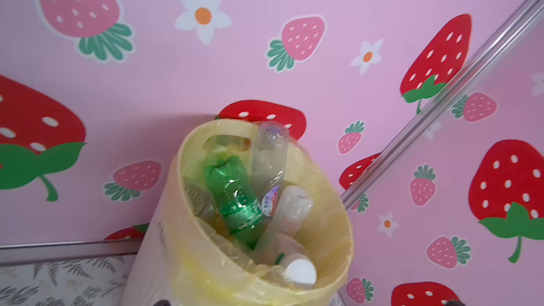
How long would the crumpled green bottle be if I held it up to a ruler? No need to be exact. 0.14 m
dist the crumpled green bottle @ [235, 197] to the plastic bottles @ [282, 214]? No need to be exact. 0.08 m
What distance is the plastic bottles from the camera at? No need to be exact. 0.45 m
